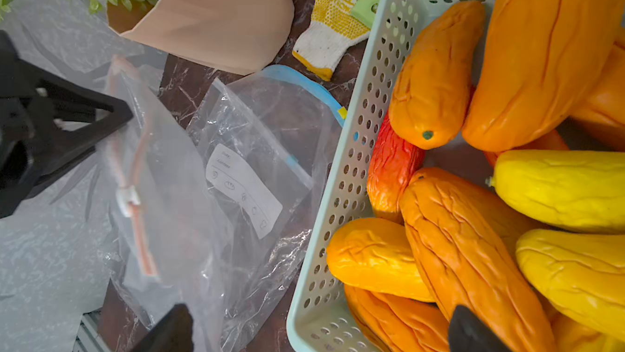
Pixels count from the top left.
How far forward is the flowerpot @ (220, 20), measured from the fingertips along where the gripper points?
about 32.5 cm

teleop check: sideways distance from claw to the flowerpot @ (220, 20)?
left 11.7 cm

